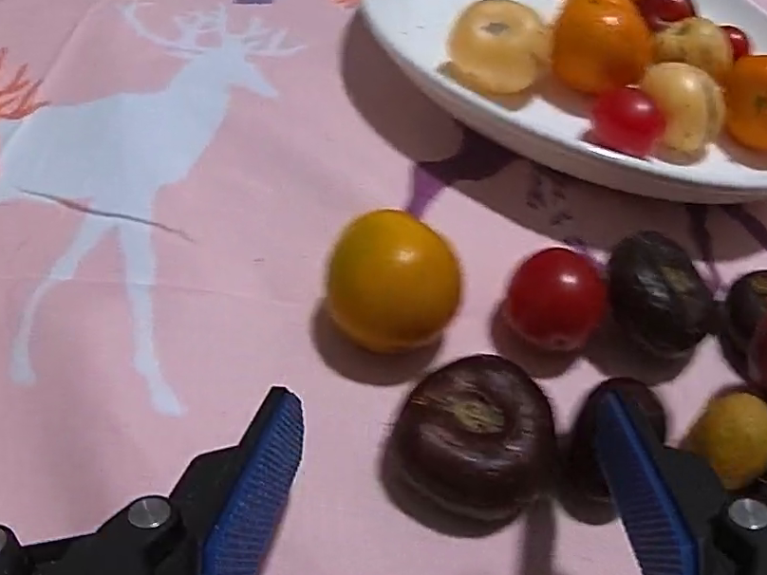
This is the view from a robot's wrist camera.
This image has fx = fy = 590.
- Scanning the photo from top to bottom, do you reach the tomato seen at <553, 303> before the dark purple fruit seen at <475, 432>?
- Yes
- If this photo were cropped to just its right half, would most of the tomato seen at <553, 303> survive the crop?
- Yes
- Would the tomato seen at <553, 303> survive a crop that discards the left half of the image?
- Yes
